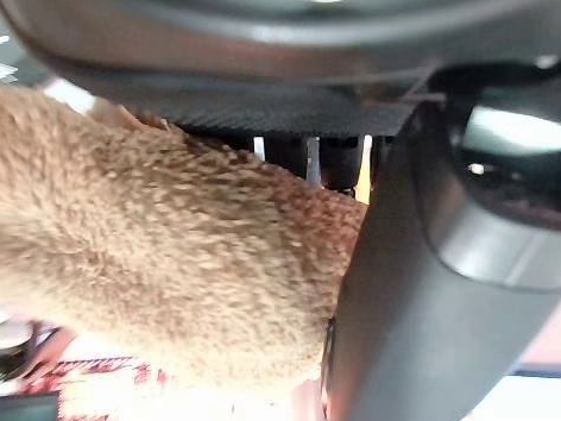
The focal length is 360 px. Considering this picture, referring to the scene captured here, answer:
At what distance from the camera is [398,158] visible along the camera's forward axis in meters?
0.062

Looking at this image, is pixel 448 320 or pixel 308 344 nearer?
pixel 448 320

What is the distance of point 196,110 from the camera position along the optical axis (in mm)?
70

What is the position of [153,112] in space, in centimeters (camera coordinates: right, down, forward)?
(-2.3, -1.8, 7.0)

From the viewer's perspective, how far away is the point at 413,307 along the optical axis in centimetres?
6.1

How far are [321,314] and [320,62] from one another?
6.5cm

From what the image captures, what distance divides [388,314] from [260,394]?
7.1 centimetres

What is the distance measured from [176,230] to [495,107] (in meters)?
0.078

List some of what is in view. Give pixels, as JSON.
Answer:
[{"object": "fuzzy cloth", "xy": [143, 266]}]

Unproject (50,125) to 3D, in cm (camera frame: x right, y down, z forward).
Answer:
(-6.2, -2.3, 10.4)

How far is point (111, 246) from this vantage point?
109 mm

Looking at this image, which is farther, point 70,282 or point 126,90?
point 70,282

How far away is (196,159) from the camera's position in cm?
10.1

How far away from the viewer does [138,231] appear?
0.102 meters

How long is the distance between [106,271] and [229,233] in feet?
0.150

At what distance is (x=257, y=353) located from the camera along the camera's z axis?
0.108 metres

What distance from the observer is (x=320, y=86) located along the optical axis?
62 mm
